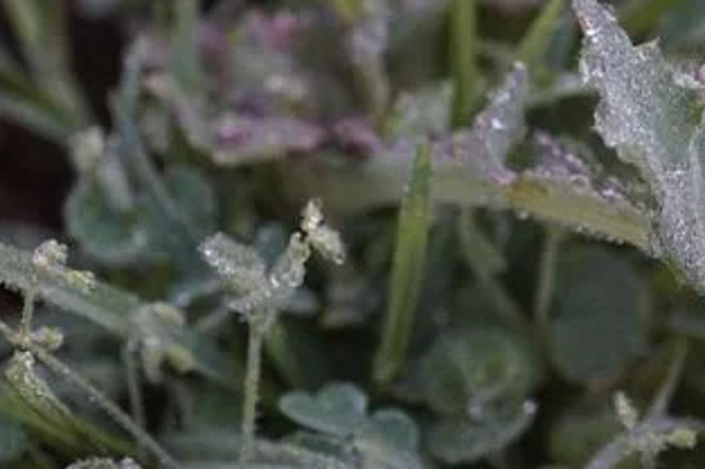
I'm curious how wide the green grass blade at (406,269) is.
4 millimetres
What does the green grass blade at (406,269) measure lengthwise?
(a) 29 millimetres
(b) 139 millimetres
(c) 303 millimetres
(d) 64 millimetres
(a) 29 millimetres
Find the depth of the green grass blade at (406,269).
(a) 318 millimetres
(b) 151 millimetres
(a) 318 millimetres
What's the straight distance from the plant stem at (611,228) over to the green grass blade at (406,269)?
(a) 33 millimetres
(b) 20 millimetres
(a) 33 millimetres
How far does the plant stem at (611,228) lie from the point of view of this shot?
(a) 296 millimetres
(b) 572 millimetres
(a) 296 millimetres
